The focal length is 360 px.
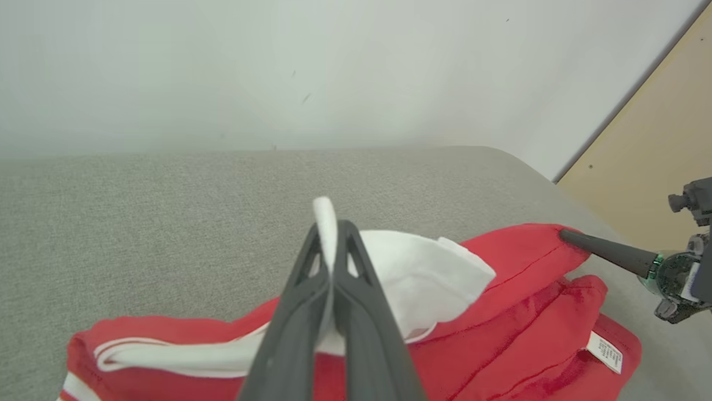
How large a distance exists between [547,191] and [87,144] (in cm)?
67.1

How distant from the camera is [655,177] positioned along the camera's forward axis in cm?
113.5

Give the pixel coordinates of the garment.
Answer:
(415, 271)

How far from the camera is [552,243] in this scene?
0.361 m

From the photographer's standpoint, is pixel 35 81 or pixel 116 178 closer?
pixel 116 178

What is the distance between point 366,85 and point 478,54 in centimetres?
25.8

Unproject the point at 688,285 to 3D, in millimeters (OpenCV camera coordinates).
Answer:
(280, 72, 304)

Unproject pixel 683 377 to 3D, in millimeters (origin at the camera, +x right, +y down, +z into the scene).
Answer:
(329, 178, 354)

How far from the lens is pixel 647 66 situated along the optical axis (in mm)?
1203

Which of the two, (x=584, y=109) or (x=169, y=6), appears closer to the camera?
(x=169, y=6)

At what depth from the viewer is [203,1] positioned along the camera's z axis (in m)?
0.377

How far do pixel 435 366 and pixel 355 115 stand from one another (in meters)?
0.471

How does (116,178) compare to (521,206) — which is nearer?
(116,178)

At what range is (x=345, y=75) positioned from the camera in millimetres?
556

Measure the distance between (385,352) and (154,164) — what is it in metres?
0.308

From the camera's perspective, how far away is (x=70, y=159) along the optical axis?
27.0 cm

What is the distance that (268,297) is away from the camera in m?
0.226

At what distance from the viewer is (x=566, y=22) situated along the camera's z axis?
2.600ft
